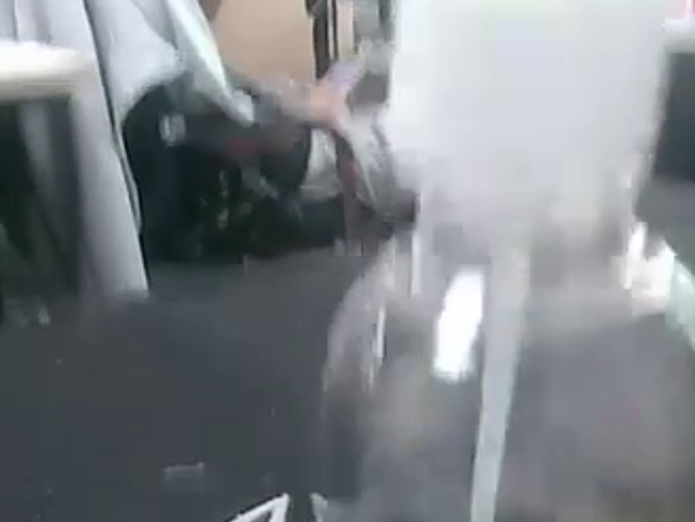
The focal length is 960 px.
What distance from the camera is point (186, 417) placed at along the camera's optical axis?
0.283 metres

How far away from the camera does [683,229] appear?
46.0 centimetres

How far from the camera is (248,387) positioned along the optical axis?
301 millimetres

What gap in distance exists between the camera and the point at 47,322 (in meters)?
0.356

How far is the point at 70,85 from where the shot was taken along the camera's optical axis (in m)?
1.471

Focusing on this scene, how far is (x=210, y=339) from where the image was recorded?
0.340 m

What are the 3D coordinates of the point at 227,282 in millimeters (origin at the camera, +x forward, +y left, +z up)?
(399, 49, -9)

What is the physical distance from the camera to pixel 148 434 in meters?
0.273

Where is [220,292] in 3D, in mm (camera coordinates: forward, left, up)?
(384, 50, -13)

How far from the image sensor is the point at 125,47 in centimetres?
164.1

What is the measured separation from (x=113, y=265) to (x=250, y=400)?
1.355 m

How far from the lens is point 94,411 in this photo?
0.288m

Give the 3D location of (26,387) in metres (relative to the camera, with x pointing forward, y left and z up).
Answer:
(0.304, 0.100, -0.040)
